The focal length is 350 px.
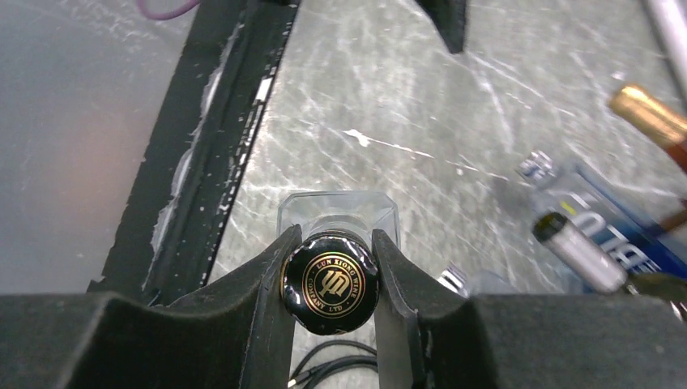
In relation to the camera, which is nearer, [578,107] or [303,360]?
[303,360]

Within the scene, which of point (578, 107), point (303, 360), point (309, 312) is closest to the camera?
point (309, 312)

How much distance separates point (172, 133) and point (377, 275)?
0.401 m

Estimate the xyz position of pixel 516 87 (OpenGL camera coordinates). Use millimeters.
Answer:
(218, 137, -458)

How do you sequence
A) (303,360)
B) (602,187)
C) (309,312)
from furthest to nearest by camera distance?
(303,360), (602,187), (309,312)

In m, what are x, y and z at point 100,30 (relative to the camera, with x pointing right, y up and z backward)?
(-0.314, 0.205, -0.438)

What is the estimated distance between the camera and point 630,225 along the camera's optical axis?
0.333 metres

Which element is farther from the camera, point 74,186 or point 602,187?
point 74,186

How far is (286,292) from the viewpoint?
0.103 m

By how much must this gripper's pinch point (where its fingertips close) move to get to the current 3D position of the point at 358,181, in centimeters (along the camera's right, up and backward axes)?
(1.6, 3.3, -28.3)

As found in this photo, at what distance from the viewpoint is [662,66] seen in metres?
0.472

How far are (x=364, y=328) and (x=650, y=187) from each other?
0.407 metres

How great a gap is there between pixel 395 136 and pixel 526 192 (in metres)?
0.179

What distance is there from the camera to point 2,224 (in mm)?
402

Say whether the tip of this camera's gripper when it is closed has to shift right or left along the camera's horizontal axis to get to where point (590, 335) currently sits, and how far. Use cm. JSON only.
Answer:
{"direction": "right", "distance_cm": 2.7}

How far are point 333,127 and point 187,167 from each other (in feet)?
0.598

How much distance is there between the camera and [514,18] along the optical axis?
47.1 cm

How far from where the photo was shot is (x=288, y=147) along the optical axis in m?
0.433

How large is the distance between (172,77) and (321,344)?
0.369m

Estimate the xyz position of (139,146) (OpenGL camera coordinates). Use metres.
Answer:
(-0.253, 0.056, -0.421)

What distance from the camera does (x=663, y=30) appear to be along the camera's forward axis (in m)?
0.465

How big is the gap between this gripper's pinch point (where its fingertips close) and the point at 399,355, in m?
0.084

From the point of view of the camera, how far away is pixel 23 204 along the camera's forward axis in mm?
406

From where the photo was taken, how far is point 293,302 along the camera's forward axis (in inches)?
4.01

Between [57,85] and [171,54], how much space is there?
0.142 m

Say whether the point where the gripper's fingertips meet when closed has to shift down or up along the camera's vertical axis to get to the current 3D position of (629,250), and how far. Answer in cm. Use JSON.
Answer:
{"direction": "down", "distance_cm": 3.7}
